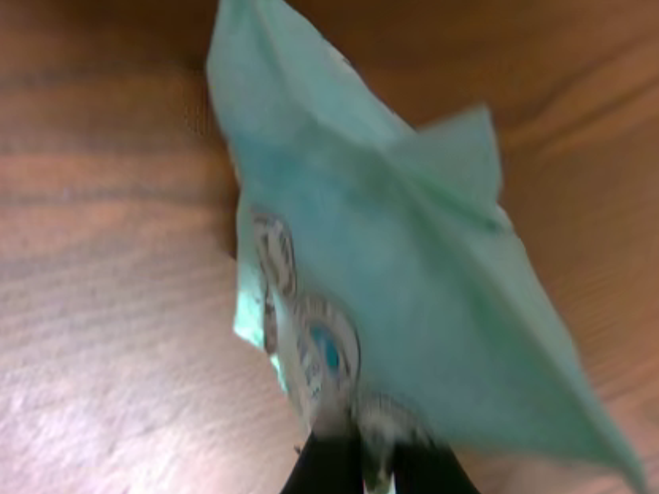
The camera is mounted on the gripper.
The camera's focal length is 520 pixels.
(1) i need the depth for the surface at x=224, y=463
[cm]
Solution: 21.0 cm
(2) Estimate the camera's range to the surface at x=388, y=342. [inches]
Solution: 3.4 in
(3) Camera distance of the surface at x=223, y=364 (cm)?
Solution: 20.1 cm
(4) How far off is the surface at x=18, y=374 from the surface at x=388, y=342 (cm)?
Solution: 14.2 cm
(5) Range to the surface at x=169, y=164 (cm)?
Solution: 17.9 cm
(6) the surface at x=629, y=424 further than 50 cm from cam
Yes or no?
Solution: no
